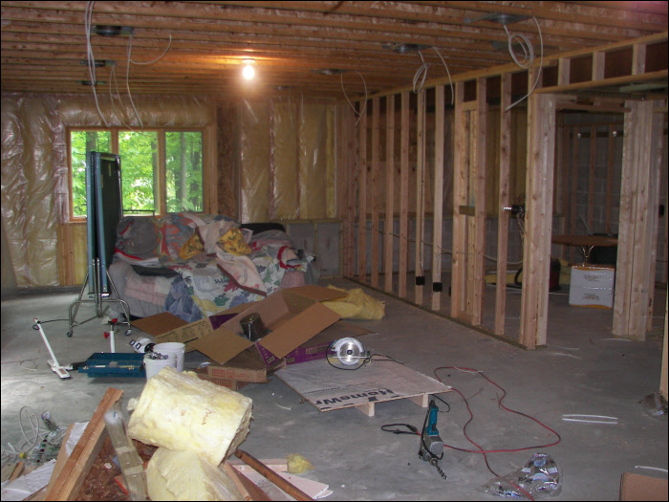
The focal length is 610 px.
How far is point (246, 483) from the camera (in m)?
2.863
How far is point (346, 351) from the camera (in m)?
4.488
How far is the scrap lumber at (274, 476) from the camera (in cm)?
300.4
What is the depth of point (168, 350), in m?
4.422
